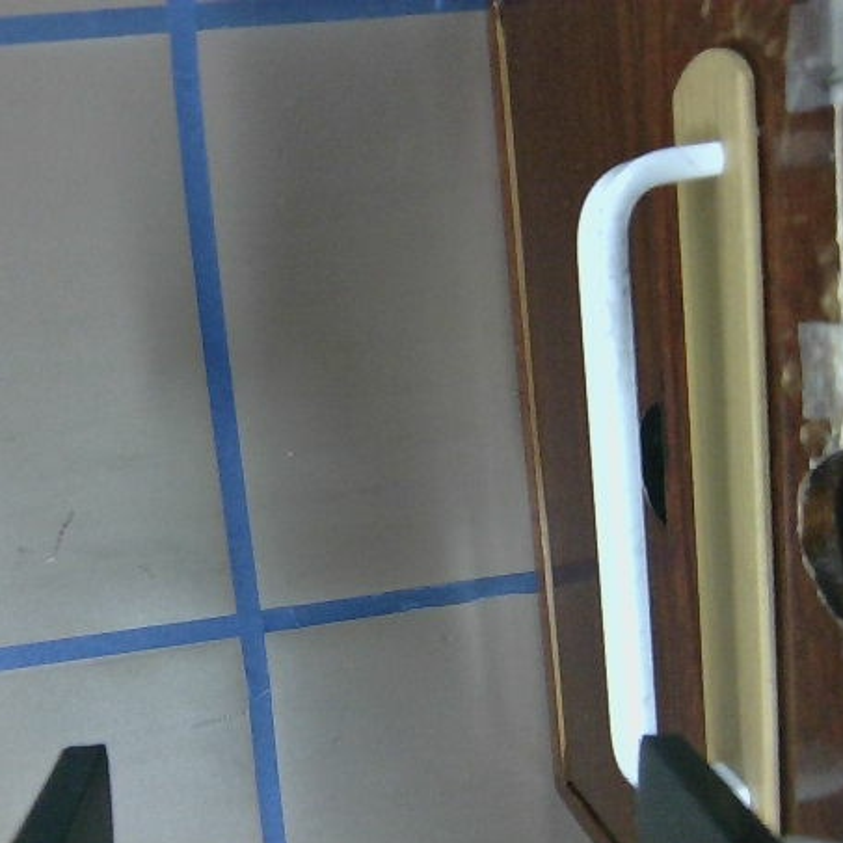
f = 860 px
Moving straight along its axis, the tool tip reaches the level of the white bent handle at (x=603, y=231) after 4.8 cm.
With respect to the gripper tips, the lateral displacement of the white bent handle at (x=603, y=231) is 5.6 cm right.
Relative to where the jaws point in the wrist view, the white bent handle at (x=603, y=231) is 10.2 cm up.
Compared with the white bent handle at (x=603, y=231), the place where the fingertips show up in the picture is lower.
